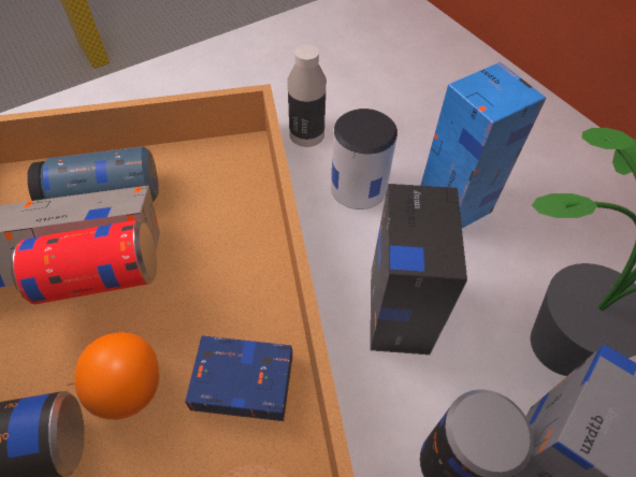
Measured point to point, the bottle located at (306, 98) and the jar located at (92, 173) are 10.9 inches apart.
The box located at (416, 268) sits 17.0 inches from the camera.
Judging by eye, the bottle located at (306, 98) is 26.0 inches from the camera.
Checking pixel (549, 428) against the jar located at (92, 173), the farther from the camera turns out to be the jar located at (92, 173).
Depth-wise, of pixel (77, 215) and pixel (6, 450), the nearer is pixel (6, 450).
